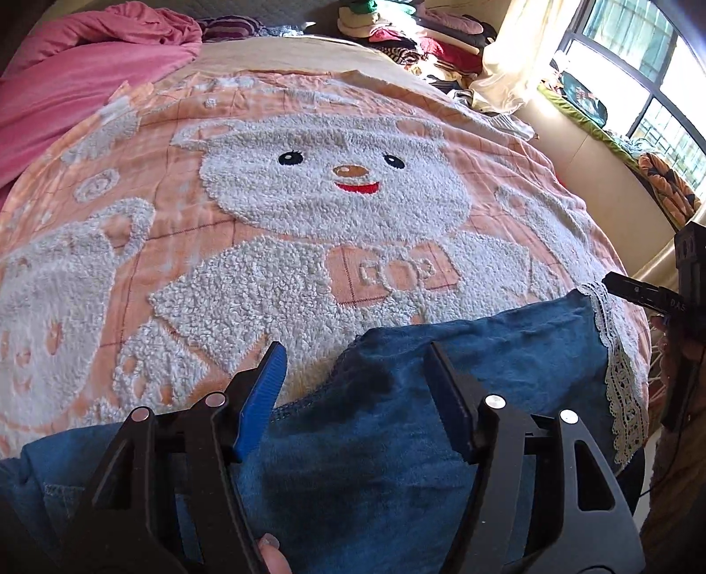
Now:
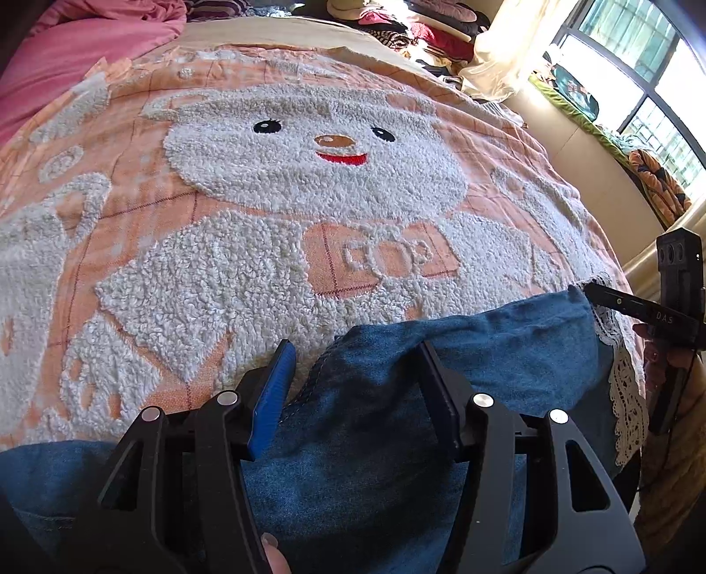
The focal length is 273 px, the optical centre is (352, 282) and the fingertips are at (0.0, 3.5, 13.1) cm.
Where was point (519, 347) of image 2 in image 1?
[510, 349]
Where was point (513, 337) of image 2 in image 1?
[504, 341]
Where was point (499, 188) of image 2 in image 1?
[502, 206]
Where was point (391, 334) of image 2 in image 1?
[404, 335]
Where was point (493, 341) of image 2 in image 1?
[488, 343]
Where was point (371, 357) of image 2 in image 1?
[384, 354]
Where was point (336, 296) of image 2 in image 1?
[354, 305]
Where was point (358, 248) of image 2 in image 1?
[371, 266]
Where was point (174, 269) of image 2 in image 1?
[220, 283]
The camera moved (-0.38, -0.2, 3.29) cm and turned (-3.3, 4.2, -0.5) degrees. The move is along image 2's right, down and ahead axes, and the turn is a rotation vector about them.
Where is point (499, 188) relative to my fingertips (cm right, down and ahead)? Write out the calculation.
In image 1: (502, 206)
Lens distortion: significant, but it mostly cancels in the depth
With the camera's turn undone = (502, 206) rotated by (3.3, -4.2, 0.5) degrees = (480, 193)
Parallax in x = 480 - 499 = -19 px
Pixels from centre = 480 - 352 = 128 px
Depth = (focal length × move right - pixels from centre × move ahead) / parallax = (273 × (-0.38) - 128 × 3.29) / (-19) = (-103.74 - 421.12) / (-19) = -524.86 / (-19) = 27.6 cm
Right of the camera ≈ 17.5 cm
Down from the camera ≈ -11.1 cm
Offset = (right, down, depth) - fingertips = (17.5, -11.1, 27.6) - (0.0, 3.5, 13.1) = (17.5, -14.6, 14.5) cm
Between the fingers? no
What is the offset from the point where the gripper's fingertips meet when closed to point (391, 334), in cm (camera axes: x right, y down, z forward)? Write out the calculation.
In image 1: (404, 335)
Lens distortion: small
With the camera's turn undone = (404, 335) rotated by (3.3, -4.2, 0.5) degrees = (383, 319)
Parallax in y = 319 - 334 = -15 px
Pixels from centre = 319 - 282 = 37 px
Depth = (focal length × move down - pixels from centre × move ahead) / parallax = (273 × (-0.2) - 37 × 3.29) / (-15) = (-54.6 - 121.73) / (-15) = -176.33 / (-15) = 11.8 cm
Right of the camera = (x - centre x) × depth / focal length = (391 - 352) × 11.8 / 273 = 1.7 cm
Down from the camera = (y - centre y) × depth / focal length = (334 - 282) × 11.8 / 273 = 2.2 cm
Offset = (right, down, depth) - fingertips = (1.7, 2.2, 11.8) - (0.0, 3.5, 13.1) = (1.7, -1.3, -1.3) cm
Between the fingers? maybe
